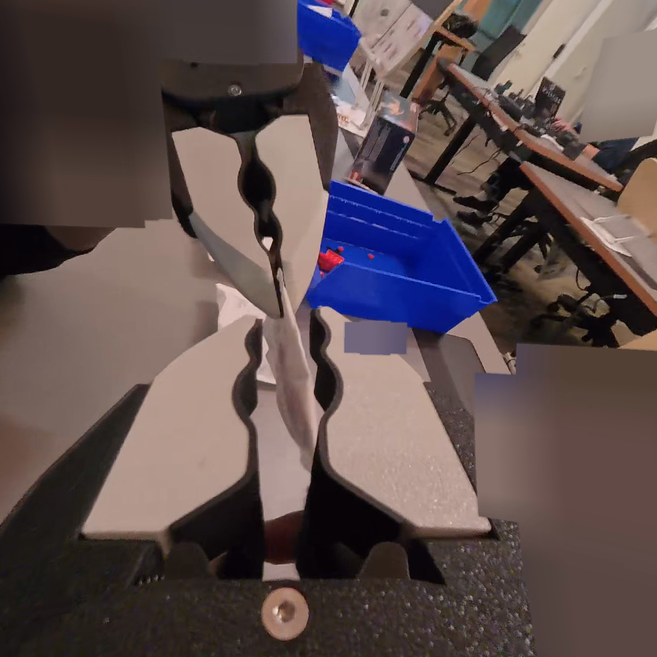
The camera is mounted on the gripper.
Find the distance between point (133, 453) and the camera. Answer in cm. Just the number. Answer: 7.2
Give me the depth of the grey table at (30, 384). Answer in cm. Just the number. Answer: 32.7
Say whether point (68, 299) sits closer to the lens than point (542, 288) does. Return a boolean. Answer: true
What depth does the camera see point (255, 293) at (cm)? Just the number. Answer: 16.0
